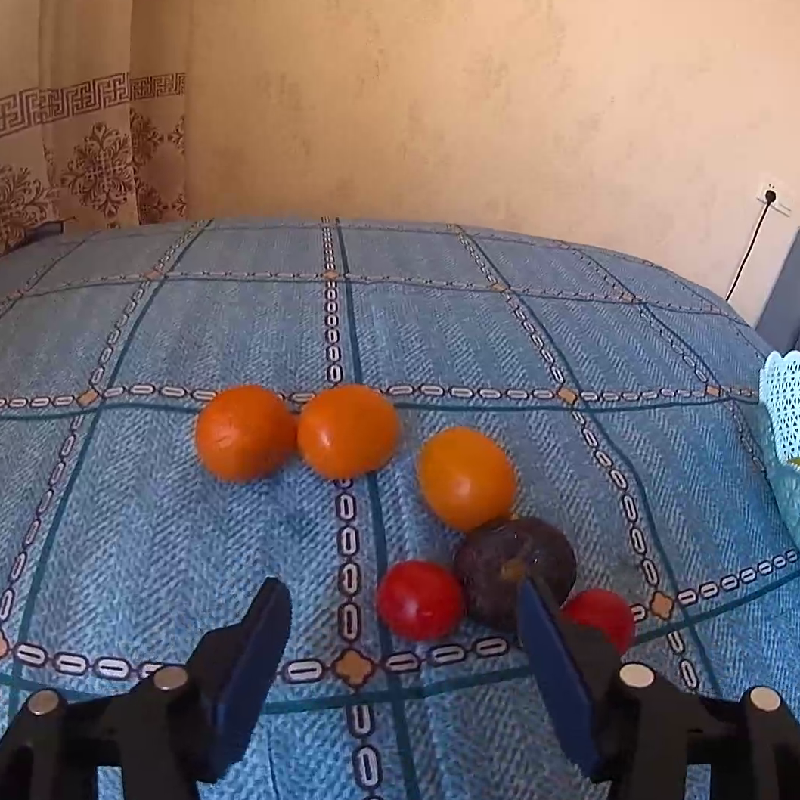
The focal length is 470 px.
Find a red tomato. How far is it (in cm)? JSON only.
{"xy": [418, 599], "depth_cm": 13.4}
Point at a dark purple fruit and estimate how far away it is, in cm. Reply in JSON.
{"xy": [506, 551], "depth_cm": 14.6}
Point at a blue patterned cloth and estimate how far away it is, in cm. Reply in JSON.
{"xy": [15, 520], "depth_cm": 13.8}
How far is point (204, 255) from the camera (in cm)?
30.3
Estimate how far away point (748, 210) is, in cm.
89.6
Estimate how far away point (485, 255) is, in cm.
37.6
